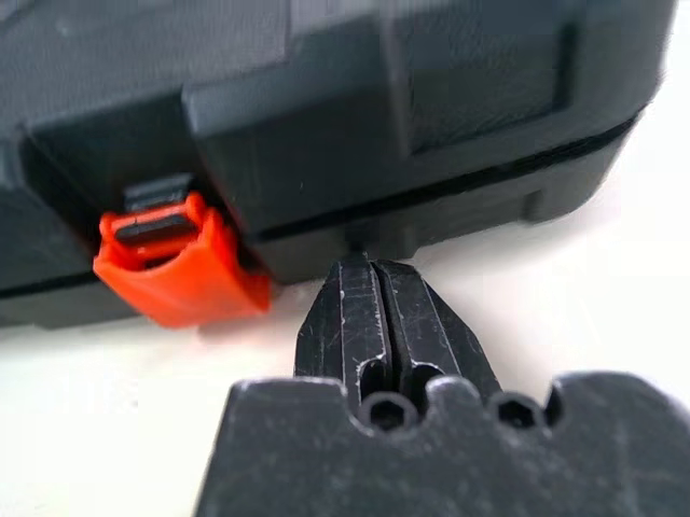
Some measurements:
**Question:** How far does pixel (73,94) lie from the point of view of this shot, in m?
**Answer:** 0.079 m

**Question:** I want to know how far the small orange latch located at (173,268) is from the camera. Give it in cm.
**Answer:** 8.2 cm

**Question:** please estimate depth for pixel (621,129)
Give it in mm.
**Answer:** 82 mm

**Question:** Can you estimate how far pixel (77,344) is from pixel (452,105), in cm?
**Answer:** 12.2 cm

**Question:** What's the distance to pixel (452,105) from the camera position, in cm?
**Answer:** 6.9 cm

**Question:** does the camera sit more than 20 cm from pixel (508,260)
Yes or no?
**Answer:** no

